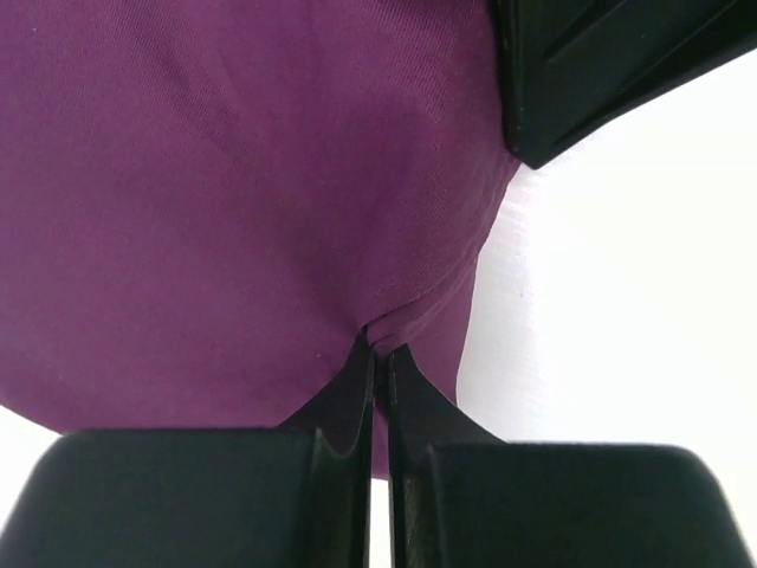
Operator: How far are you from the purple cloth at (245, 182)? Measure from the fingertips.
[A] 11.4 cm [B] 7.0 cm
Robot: B
